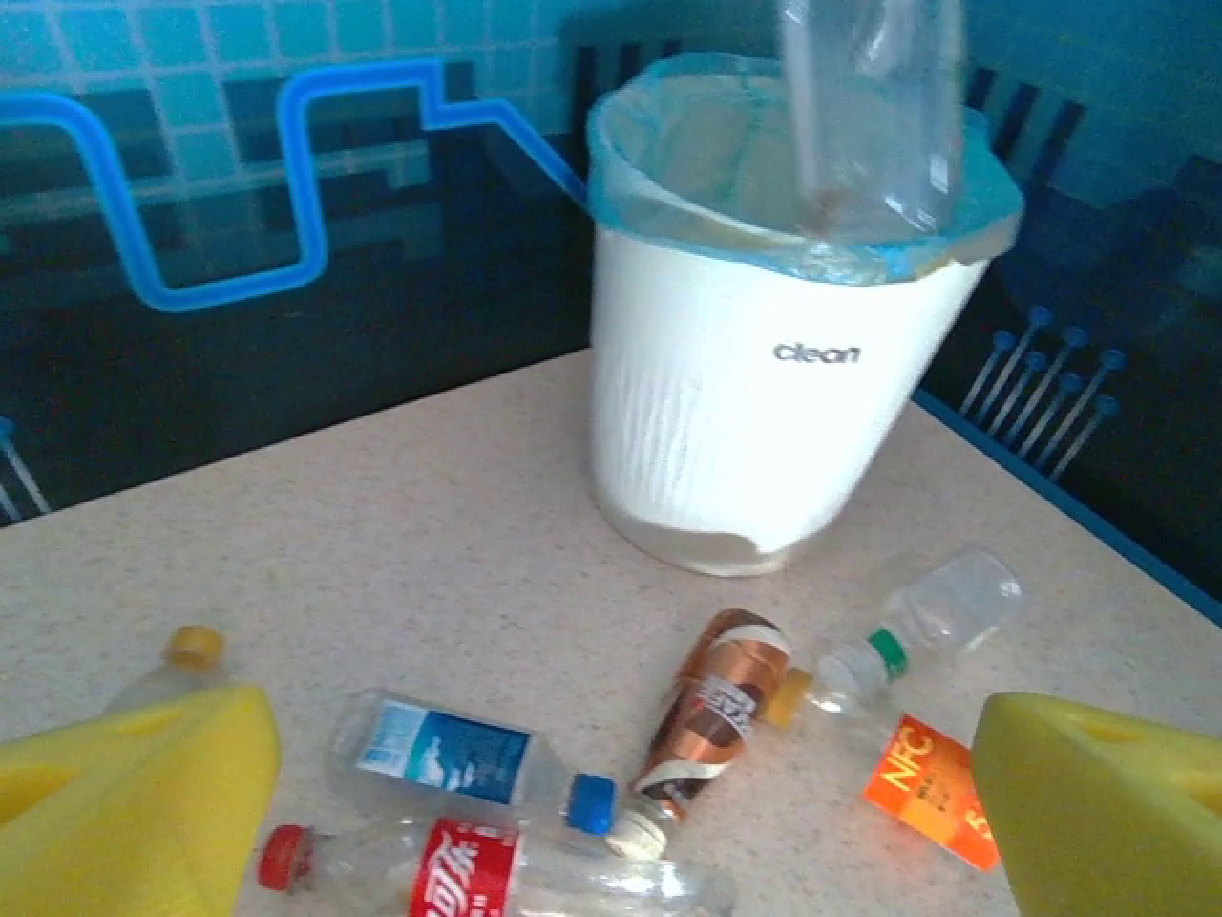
If the robot picked up the blue-label bottle at x=459, y=749, which horizontal direction would it need to carry it to reach the bin at x=764, y=440? right
In this photo, which way must the bin at x=764, y=440 travel vertically to reach the orange bottle at x=930, y=784: up or down? down
For the red-label bottle at x=478, y=870 to reach the location of the blue-label bottle at x=459, y=749, what distances along the camera's left/right, up/down and forward/back are needed? Give it in centimeters. No need to be exact. 2 centimetres to the left, 4 centimetres up and 5 centimetres forward
Moving the brown bottle at x=711, y=707 toward the orange bottle at x=930, y=784: is that a move to the left or to the right in this view? right
With the bin at x=764, y=440 as the fixed target, is the brown bottle at x=711, y=707 moved down or up in the image? up
Is the brown bottle at x=711, y=707 narrow enough to fit between gripper fingers opened all the way to 10 centimetres? (yes/no) yes
